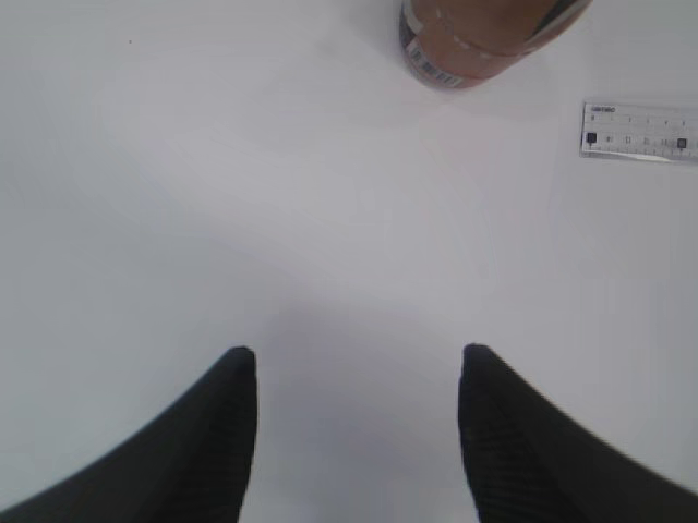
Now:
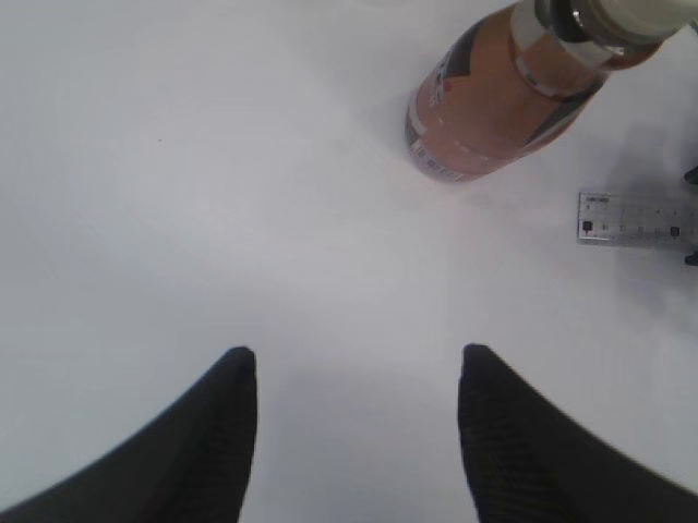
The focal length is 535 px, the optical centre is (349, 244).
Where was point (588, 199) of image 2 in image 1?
[593, 109]
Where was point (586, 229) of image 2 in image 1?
[589, 141]
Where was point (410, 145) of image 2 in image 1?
[404, 47]
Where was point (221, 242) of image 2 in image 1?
[203, 154]
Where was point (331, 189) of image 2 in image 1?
[319, 96]
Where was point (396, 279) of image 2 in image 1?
[389, 194]
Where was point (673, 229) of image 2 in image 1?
[680, 141]
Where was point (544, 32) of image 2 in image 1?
out of view
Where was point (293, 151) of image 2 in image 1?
[278, 55]
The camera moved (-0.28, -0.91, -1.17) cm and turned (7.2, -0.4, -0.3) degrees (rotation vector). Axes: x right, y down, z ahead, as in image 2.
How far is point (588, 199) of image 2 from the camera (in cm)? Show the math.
Same point in image 1: (593, 109)
Lens distortion: small
Without the rotation = (593, 109) rotated by (-7.2, 0.4, 0.3) degrees = (592, 180)
Parallax in y = 180 − 199 = -19 px
Pixels from centre = 180 − 244 = -64 px
Depth = (focal length × move down − pixels from centre × move ahead) / parallax = (535 × (-0.91) − (-64) × (-1.17)) / (-19) = (-486.85 − 74.88) / (-19) = -561.73 / (-19) = 29.6 cm
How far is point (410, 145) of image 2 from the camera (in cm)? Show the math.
Same point in image 1: (404, 47)
Lens distortion: small
Without the rotation = (404, 47) rotated by (-7.2, 0.4, 0.3) degrees = (407, 121)
Parallax in y = 121 − 145 = -24 px
Pixels from centre = 121 − 244 = -123 px
Depth = (focal length × move down − pixels from centre × move ahead) / parallax = (535 × (-0.91) − (-123) × (-1.17)) / (-24) = (-486.85 − 143.91) / (-24) = -630.76 / (-24) = 26.3 cm
